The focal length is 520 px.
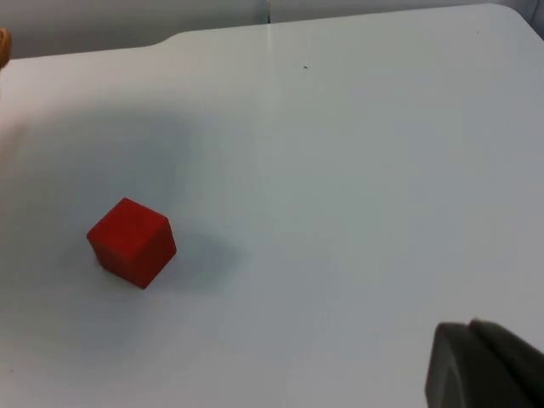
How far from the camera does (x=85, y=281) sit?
0.470 metres

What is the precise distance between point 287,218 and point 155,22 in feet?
1.387

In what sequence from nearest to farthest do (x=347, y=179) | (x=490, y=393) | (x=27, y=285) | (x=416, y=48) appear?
(x=490, y=393)
(x=27, y=285)
(x=347, y=179)
(x=416, y=48)

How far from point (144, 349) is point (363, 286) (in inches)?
7.58

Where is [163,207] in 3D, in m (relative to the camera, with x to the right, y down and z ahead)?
(-0.109, -0.011, 0.527)

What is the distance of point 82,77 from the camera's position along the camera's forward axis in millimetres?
682

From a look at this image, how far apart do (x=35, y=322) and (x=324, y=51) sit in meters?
0.490

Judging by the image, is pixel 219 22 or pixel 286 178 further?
pixel 219 22

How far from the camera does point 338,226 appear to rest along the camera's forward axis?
502 millimetres

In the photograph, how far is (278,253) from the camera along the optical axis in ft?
1.586

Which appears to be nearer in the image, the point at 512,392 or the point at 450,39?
the point at 512,392

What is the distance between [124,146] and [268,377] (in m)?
0.322

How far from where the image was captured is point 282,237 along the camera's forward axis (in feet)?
1.627

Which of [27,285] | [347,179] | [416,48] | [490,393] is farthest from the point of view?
[416,48]

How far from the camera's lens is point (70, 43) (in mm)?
776

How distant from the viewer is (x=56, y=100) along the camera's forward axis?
25.62 inches

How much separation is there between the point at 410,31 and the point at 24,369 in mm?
627

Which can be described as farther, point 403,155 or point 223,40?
point 223,40

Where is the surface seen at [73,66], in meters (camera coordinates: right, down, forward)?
(-0.264, -0.204, 0.699)

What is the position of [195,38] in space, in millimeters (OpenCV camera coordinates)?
(-107, -255, 736)

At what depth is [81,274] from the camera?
475 mm

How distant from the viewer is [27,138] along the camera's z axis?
1.984 feet

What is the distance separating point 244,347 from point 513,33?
22.89 inches
